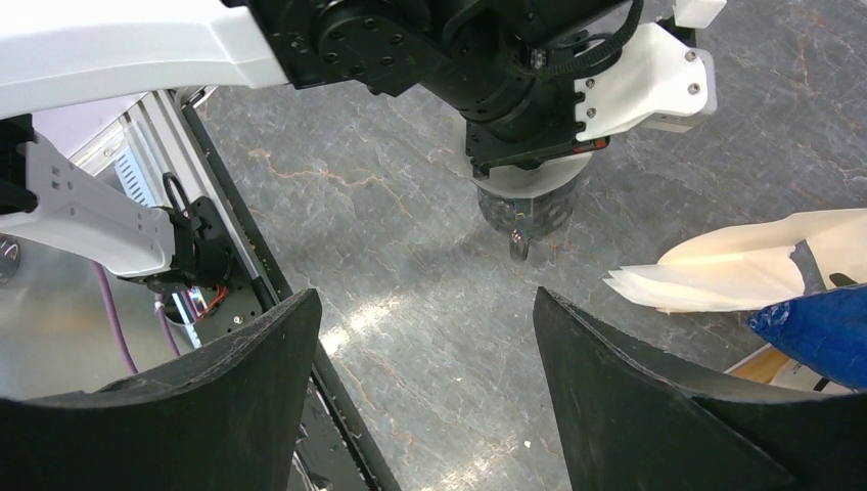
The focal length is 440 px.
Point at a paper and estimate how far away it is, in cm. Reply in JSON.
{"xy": [730, 271], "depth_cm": 38.7}
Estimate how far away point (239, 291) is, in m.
0.57
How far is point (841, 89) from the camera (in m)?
0.45
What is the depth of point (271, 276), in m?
0.58
